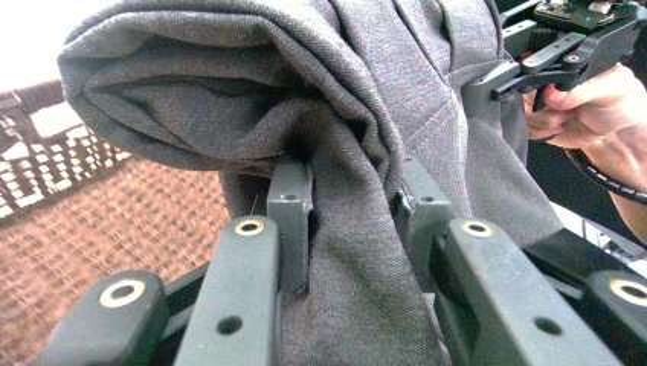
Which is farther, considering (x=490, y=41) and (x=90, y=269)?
(x=90, y=269)

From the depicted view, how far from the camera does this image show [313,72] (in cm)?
8.3

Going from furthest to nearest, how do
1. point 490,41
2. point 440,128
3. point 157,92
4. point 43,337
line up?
1. point 43,337
2. point 490,41
3. point 440,128
4. point 157,92

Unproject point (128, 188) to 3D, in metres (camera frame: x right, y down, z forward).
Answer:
(-0.216, 0.006, 0.366)

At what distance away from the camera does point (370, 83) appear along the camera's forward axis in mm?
87

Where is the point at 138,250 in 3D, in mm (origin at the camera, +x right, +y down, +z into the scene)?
(-178, 65, 317)

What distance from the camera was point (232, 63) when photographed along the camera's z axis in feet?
0.292

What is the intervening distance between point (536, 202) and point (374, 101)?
6.62 inches

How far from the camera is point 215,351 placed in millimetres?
46

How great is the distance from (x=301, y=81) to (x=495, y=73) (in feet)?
0.503

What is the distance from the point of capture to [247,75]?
9.1cm

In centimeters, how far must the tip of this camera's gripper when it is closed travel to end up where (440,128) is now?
5.6

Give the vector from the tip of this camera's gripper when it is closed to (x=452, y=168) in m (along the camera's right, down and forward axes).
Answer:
(0.050, -0.002, 0.033)

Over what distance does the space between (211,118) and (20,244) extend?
1.041 ft

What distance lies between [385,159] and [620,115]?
248mm

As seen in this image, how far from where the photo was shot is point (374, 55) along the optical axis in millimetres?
113

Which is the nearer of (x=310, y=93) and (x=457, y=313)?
(x=457, y=313)

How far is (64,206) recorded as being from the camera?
331 mm

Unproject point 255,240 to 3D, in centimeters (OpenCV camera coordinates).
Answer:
(-1.5, 1.2, 7.1)

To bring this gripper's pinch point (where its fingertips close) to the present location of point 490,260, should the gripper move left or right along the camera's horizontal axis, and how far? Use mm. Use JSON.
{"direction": "right", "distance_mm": 28}

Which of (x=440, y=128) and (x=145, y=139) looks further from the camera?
(x=440, y=128)

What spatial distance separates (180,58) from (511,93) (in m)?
0.211

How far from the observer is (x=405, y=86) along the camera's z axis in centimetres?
12.4

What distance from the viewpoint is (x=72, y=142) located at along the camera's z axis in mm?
328

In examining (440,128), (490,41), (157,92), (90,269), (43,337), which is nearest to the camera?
(157,92)

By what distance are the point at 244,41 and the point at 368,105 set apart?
35 millimetres

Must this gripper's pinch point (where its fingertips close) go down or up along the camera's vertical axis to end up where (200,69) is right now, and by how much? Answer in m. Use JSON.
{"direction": "up", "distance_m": 0.026}
